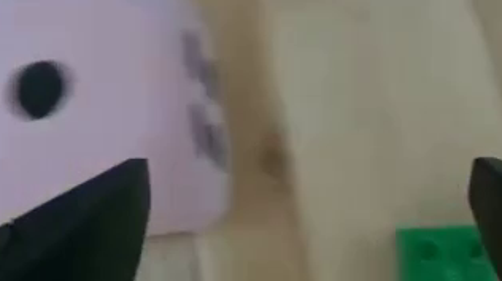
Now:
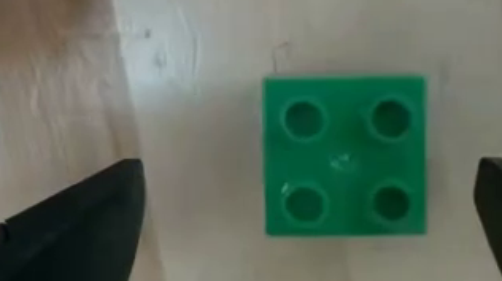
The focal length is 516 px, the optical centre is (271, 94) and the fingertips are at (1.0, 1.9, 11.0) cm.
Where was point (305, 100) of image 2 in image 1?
[427, 240]
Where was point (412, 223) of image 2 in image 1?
out of view
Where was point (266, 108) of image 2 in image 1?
[401, 246]
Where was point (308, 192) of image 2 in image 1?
out of view
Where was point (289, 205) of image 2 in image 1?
out of view
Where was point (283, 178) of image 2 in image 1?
out of view
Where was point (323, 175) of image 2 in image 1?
out of view
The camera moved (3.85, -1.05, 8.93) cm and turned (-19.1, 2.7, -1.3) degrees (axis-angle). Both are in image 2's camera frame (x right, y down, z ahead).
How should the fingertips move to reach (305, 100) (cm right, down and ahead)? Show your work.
Match in image 1: (427, 240)
Lens distortion: small
Without the rotation = (427, 240) rotated by (19.1, -2.7, 1.3) degrees = (394, 67)
Shift in x = 394 - 305 = 89 px
Pixels from centre = 394 - 271 = 123 px
Depth = (focal length · move right - pixels from centre · move ahead) / shift = (516 · 3.85 - 123 · 8.93) / 89 = (1986.6 - 1098.39) / 89 = 888.21 / 89 = 10.0 cm
Right of the camera = (x - centre x) · depth / focal length = (305 - 271) · 10.0 / 516 = 0.7 cm
Down from the camera = (y - centre y) · depth / focal length = (100 - 94) · 10.0 / 516 = 0.1 cm
From the fingertips = (right, down, depth) - fingertips = (0.7, 0.1, 10.0) - (1.0, 1.9, 11.0) = (-0.3, -1.8, -1.0) cm
Between the fingers? no
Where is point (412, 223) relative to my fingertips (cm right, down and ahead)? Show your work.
Match in image 1: out of view, so can't triangulate
Depth by eye ≈ 9.7 cm
Right of the camera = (x - centre x) · depth / focal length = (412 - 271) · 9.7 / 516 = 2.7 cm
Down from the camera = (y - centre y) · depth / focal length = (223 - 94) · 9.7 / 516 = 2.4 cm
From the fingertips = (right, down, depth) - fingertips = (2.7, 2.4, 9.7) - (1.0, 1.9, 11.0) = (1.7, 0.5, -1.3) cm
Between the fingers? yes
